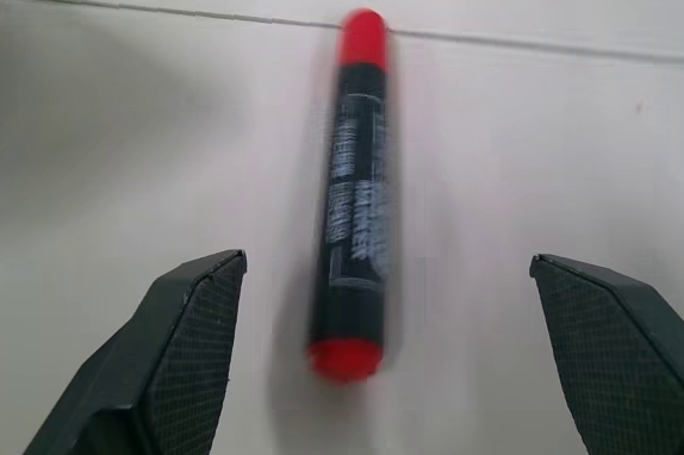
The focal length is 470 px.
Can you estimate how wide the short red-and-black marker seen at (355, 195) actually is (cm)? Just about 1.9 cm.
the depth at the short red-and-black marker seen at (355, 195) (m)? I'd say 0.131 m.
